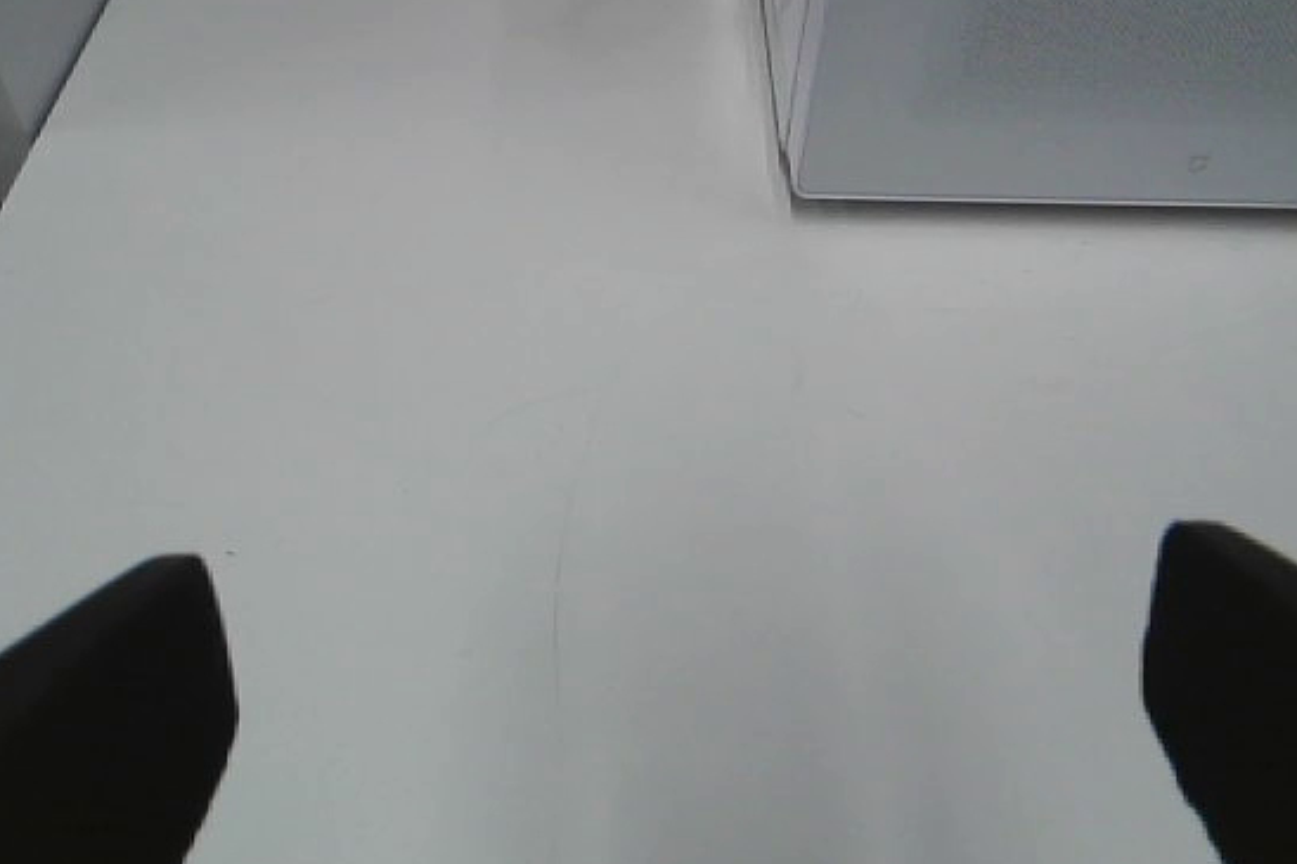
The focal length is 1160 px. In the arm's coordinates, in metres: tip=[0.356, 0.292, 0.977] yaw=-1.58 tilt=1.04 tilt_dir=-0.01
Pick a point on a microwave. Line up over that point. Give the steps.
Microwave: pixel (1123, 39)
Where the gripper would land: below the picture
Offset right in the picture ≈ 0.174 m
Offset up in the picture ≈ 0.351 m
Picture right, in the arm's axes = (cos(yaw), sin(yaw)) = (cos(-1.58), sin(-1.58)) = (-0.009, -1.000)
Picture up, in the arm's axes = (-sin(yaw), cos(yaw)) = (1.000, -0.009)
Move = offset right * picture right + offset up * picture up = 0.174 * (-0.009, -1.000) + 0.351 * (1.000, -0.009) = (0.349, -0.177) m
Goal = tip + move = (0.356, 0.292) + (0.349, -0.177) = (0.705, 0.115) m
Length of the move = sqrt(0.349^2 + (-0.177)^2) = 0.391 m
Lined up before the move (within 0.02 m)? 0.391 >= 0.02, so no
